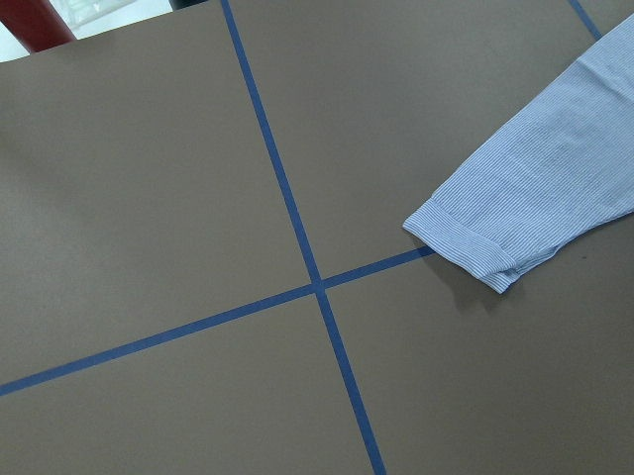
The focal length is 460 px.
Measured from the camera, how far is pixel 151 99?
1.781 feet

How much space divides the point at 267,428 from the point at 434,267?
21.9cm

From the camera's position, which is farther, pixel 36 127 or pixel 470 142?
pixel 36 127

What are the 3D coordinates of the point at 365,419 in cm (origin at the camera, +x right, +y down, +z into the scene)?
(4.3, 16.1, 41.4)

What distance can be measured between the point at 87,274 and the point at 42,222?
0.09m

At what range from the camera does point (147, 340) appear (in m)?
0.45

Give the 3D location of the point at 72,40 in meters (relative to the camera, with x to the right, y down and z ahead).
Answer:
(-0.337, -0.277, 0.633)

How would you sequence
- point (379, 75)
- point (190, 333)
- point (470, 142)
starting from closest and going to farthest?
point (190, 333) < point (470, 142) < point (379, 75)

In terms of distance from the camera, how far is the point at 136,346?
1.470 ft

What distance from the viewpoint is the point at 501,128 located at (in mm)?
500

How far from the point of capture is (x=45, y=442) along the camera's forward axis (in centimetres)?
42.4

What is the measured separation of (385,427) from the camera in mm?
411

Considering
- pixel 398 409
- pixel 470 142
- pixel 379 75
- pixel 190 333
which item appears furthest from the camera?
pixel 379 75

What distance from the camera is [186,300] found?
46.0cm

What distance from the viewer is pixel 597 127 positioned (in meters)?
0.50

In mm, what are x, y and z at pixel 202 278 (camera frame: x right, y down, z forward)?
(-116, 39, 467)

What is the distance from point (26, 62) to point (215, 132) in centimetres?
27.2

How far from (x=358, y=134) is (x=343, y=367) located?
0.25 meters

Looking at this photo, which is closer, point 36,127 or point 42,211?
point 42,211

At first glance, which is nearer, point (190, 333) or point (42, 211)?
point (190, 333)

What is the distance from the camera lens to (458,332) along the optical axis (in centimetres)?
43.5

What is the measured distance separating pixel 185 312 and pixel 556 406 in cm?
35.4

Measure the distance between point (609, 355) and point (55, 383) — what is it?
0.52m
